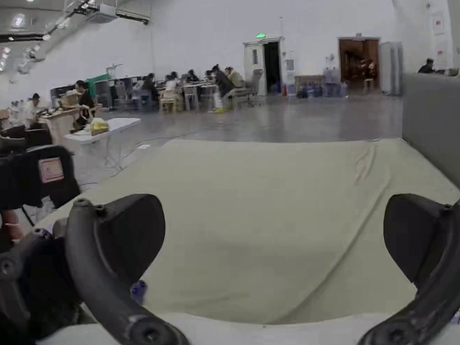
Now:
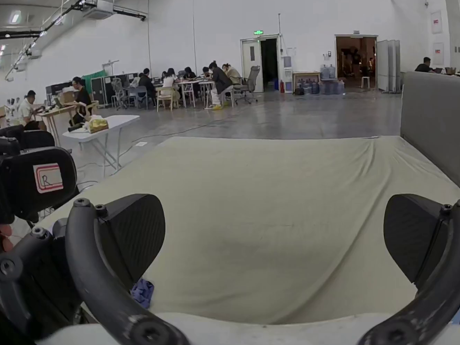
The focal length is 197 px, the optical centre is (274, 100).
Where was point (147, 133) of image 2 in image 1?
[150, 136]
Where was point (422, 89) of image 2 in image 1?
[423, 91]
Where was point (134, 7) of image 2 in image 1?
[137, 11]
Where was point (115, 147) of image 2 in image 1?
[116, 149]
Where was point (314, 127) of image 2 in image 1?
[316, 130]
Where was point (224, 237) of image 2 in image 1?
[220, 238]
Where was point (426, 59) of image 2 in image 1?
[429, 60]
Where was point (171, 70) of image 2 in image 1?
[174, 74]
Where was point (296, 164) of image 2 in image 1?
[295, 167]
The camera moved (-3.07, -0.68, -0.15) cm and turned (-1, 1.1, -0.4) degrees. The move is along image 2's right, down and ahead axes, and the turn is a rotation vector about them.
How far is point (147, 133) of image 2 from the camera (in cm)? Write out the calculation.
Same point in image 1: (150, 136)
Lens distortion: too large to triangulate
Depth ≈ 327.1 cm
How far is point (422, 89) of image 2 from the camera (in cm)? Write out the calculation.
Same point in image 1: (423, 91)
Lens distortion: too large to triangulate
Depth ≈ 101.9 cm
